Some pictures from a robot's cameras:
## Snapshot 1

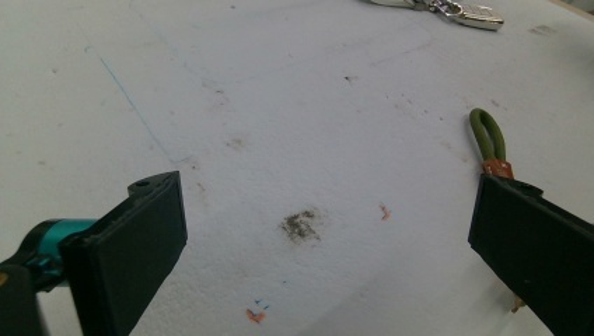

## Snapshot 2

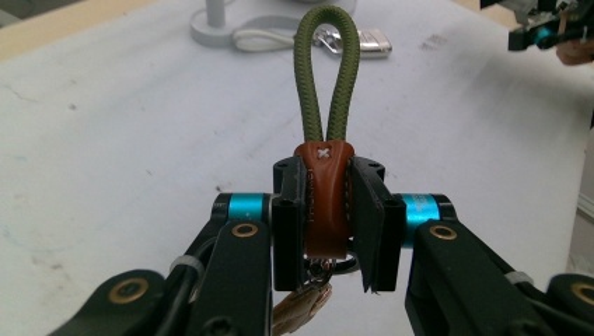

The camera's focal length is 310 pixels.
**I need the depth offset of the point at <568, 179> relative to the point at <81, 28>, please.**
-0.058 metres

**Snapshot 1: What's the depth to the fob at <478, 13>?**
0.388 metres

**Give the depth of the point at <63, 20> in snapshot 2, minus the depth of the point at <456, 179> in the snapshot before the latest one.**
0.140 metres

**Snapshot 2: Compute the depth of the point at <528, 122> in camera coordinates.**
0.341 metres

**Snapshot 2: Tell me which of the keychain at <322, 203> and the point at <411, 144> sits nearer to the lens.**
The keychain at <322, 203>

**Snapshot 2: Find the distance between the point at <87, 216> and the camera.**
0.215 metres

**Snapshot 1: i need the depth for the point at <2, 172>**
0.170 metres

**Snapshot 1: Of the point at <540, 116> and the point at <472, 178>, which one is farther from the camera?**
The point at <540, 116>

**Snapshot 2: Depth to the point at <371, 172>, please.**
0.093 metres

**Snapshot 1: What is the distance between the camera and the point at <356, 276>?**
0.166 metres

